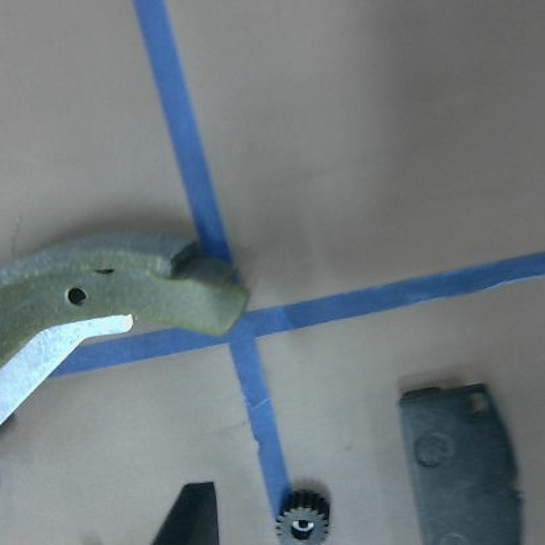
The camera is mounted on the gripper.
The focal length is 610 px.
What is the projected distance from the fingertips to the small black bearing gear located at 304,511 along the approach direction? 72 mm.
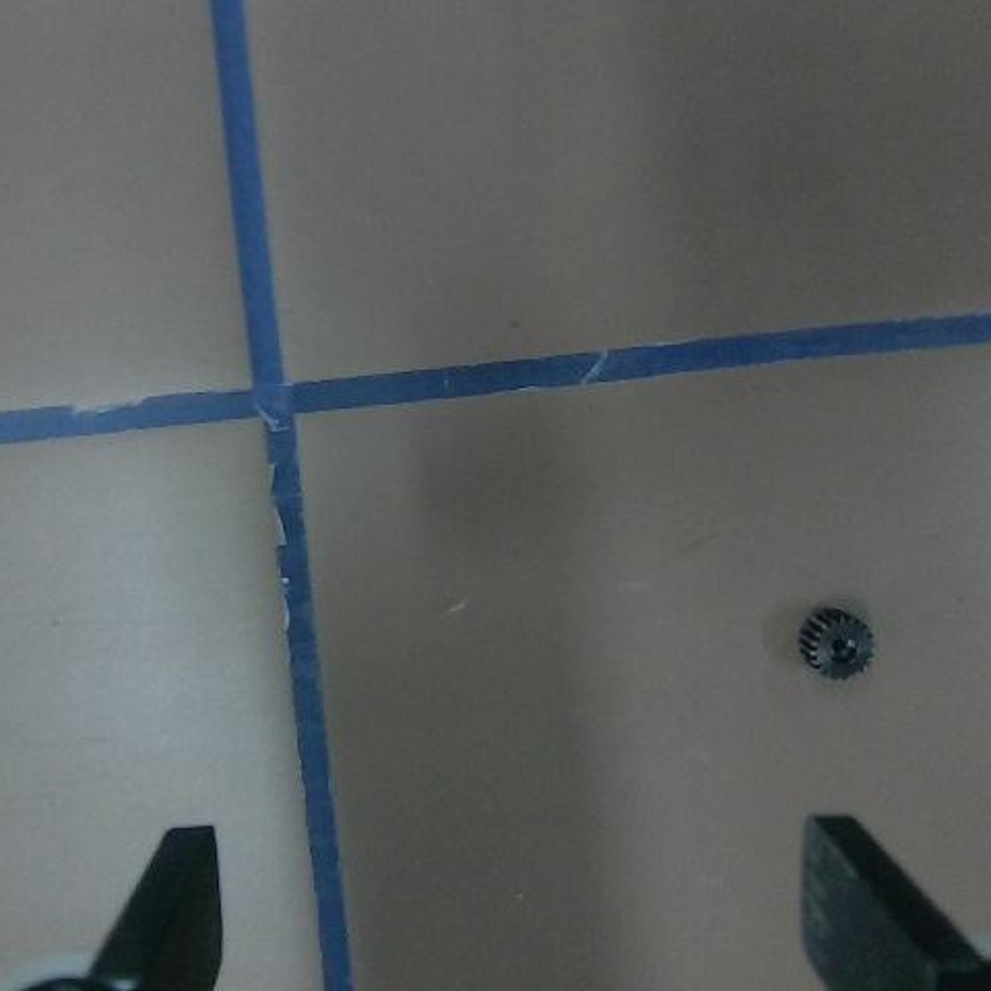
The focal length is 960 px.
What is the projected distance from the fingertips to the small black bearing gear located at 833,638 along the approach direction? 157 mm.
